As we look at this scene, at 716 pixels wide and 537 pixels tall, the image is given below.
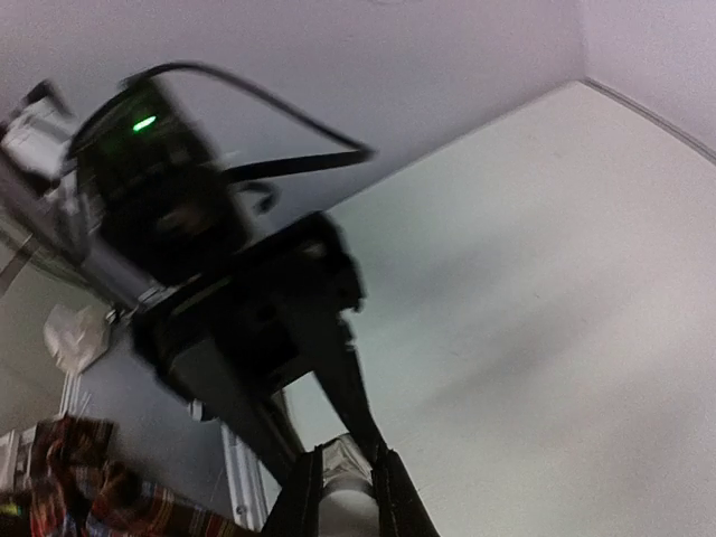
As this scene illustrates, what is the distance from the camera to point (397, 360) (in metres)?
0.443

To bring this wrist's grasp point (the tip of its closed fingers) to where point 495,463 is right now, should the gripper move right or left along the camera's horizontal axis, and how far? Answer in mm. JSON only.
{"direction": "right", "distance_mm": 138}

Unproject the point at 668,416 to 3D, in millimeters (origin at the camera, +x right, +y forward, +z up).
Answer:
(308, 265, -142)

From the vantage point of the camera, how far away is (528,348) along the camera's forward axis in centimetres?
38.0

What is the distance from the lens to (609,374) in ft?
1.052

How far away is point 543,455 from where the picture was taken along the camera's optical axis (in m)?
0.307

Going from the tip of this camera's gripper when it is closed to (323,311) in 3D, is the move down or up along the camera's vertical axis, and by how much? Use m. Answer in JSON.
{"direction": "up", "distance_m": 0.036}

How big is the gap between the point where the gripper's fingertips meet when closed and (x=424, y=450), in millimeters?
311

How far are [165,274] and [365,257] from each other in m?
0.465

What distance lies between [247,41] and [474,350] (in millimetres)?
511

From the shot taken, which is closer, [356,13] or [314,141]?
[356,13]

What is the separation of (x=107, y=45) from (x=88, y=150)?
1.764ft

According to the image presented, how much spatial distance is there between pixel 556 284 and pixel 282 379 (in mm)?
367

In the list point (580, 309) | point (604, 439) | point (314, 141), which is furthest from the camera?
point (314, 141)

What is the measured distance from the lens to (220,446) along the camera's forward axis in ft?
1.505

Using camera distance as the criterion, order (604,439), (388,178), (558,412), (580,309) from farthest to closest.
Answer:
(388,178)
(580,309)
(558,412)
(604,439)

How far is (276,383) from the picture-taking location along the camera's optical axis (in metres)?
0.158

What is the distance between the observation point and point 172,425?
0.515 m

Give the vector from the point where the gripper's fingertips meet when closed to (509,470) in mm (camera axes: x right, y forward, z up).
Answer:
(151, 220, -141)

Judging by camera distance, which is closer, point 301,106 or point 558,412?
point 558,412

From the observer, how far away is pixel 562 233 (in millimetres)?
443

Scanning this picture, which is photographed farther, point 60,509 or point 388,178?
point 388,178

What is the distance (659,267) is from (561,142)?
0.275m

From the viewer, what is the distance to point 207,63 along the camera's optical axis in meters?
0.481

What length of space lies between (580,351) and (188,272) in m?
0.385

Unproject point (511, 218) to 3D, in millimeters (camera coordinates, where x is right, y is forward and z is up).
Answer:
(222, 494, 70)

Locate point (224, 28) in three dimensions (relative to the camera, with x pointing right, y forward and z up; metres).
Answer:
(-0.178, 0.455, 0.342)
